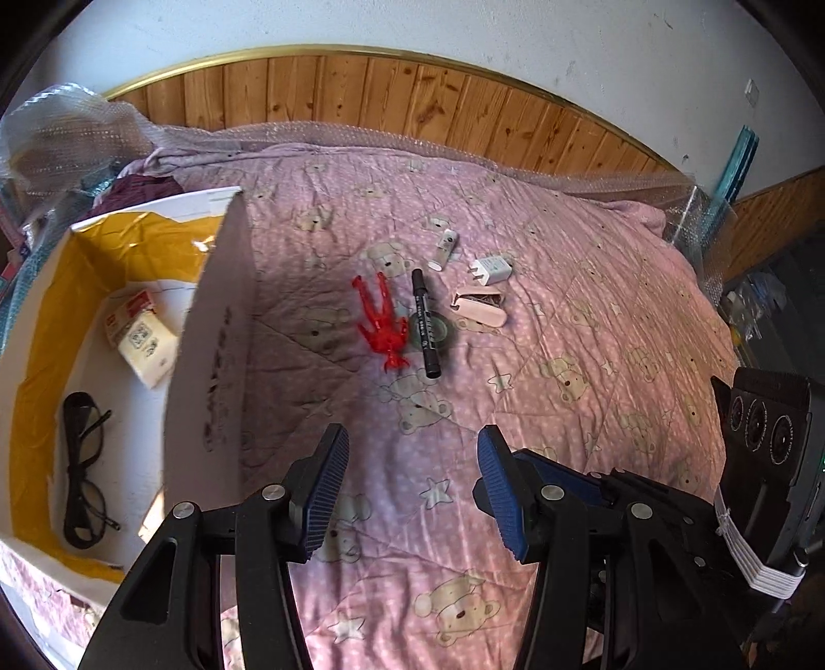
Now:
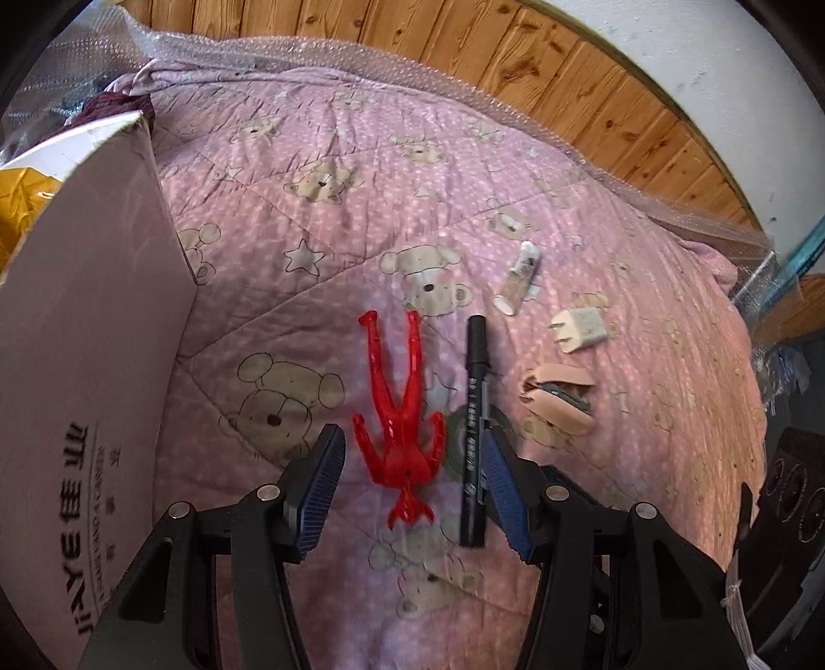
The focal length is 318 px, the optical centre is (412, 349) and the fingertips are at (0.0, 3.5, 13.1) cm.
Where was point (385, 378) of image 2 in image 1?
[370, 304]
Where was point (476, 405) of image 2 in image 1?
[421, 306]
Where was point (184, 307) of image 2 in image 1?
[253, 293]
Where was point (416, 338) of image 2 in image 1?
[384, 284]
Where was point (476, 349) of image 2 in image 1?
[417, 283]
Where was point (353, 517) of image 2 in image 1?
[364, 373]
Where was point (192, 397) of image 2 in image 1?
[266, 331]
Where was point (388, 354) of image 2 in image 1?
[370, 295]
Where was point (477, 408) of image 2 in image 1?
[422, 307]
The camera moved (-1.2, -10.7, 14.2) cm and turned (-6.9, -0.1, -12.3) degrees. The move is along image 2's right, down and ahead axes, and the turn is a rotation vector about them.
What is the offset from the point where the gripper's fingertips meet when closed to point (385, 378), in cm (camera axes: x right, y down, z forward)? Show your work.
Same point in image 1: (370, 304)
Lens distortion: small
Without the rotation = (370, 304) rotated by (6.9, 0.1, 12.3) degrees = (384, 256)
Disparity in y = 256 - 378 = -122 px
Pixels from centre = 256 - 349 = -93 px
Depth = (focal length * move down - pixels from centre * move ahead) / disparity = (318 * (-10.7) - (-93) * 14.2) / (-122) = (-3402.6 - (-1320.6)) / (-122) = -2082 / (-122) = 17.1 cm
Right of the camera = (x - centre x) * depth / focal length = (385 - 412) * 17.1 / 318 = -1.5 cm
Down from the camera = (y - centre y) * depth / focal length = (378 - 349) * 17.1 / 318 = 1.6 cm
From the fingertips = (right, down, depth) - fingertips = (-1.5, 1.6, 17.1) - (0.0, 3.5, 13.1) = (-1.5, -1.9, 4.0) cm
Between the fingers? no
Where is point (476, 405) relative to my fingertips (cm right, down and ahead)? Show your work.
Same point in image 1: (421, 306)
Lens distortion: small
Without the rotation = (421, 306) rotated by (6.9, 0.1, 12.3) degrees = (435, 270)
Disparity in y = 270 - 405 = -135 px
Pixels from centre = 270 - 349 = -79 px
Depth = (focal length * move down - pixels from centre * move ahead) / disparity = (318 * (-10.7) - (-79) * 14.2) / (-135) = (-3402.6 - (-1121.8)) / (-135) = -2280.8 / (-135) = 16.9 cm
Right of the camera: about 3.5 cm
Down from the camera: about 3.1 cm
From the fingertips = (right, down, depth) - fingertips = (3.5, 3.1, 16.9) - (0.0, 3.5, 13.1) = (3.5, -0.4, 3.8) cm
Between the fingers? no
